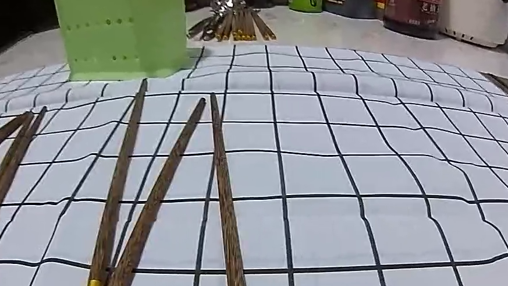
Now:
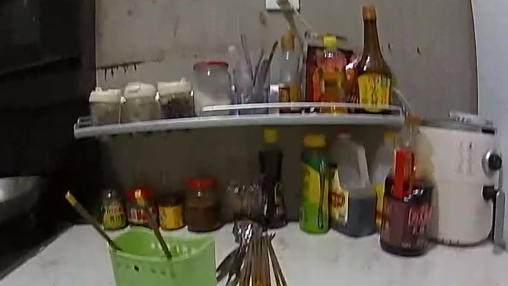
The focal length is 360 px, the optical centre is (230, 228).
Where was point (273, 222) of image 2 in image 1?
[258, 0]
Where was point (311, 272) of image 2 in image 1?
[304, 34]
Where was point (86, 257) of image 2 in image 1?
[39, 50]
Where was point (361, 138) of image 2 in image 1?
out of view
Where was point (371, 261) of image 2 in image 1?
[373, 33]
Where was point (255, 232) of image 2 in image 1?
[237, 4]
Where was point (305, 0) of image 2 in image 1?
out of view
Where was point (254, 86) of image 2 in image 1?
out of view
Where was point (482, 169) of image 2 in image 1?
out of view
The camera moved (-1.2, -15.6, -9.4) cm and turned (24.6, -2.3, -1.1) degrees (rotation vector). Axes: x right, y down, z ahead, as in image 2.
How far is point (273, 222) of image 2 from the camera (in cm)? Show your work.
Match in image 1: (258, 0)
Lens distortion: too large to triangulate
Depth by eye ~ 90.8 cm
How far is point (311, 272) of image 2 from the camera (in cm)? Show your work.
Match in image 1: (304, 34)
Lens distortion: too large to triangulate
Depth by eye ~ 66.9 cm
